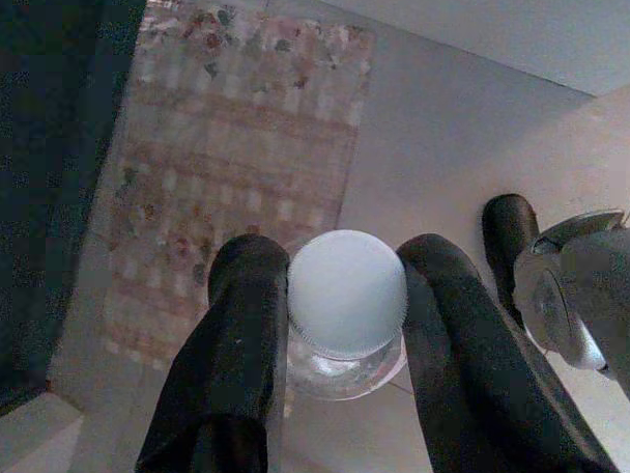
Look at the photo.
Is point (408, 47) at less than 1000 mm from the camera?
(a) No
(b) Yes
(b)
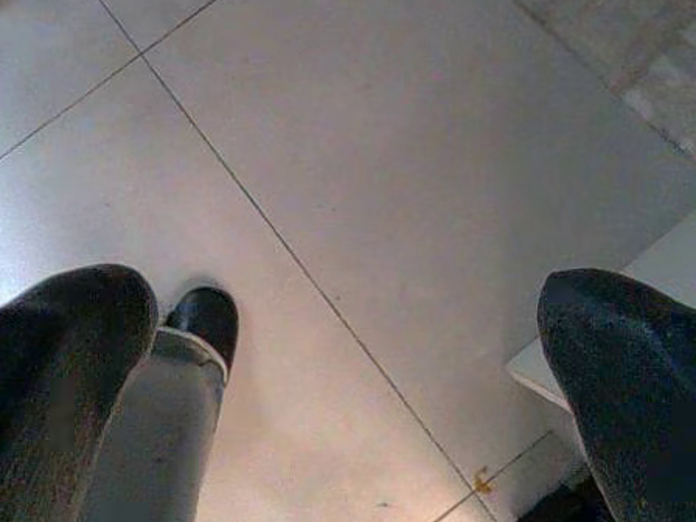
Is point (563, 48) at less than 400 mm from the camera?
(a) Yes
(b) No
(b)
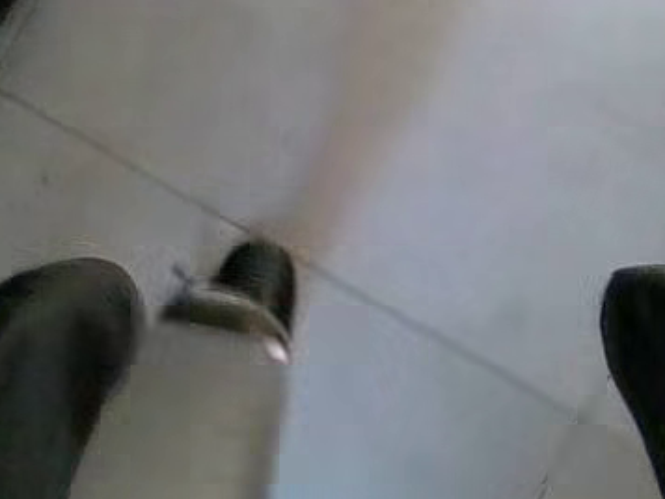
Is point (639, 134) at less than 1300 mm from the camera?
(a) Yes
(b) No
(a)
